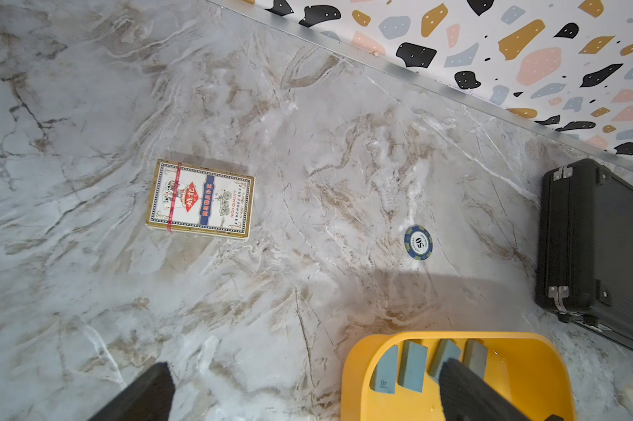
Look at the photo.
### If you walked around to the far side and faced the camera, would the printed card pack be on your right or left relative to the small round poker chip at <417, 242>?
Right.

### Which way, right or left in the camera view, would the small round poker chip at <417, 242> need to slide to close the horizontal gap with the printed card pack?
Left.

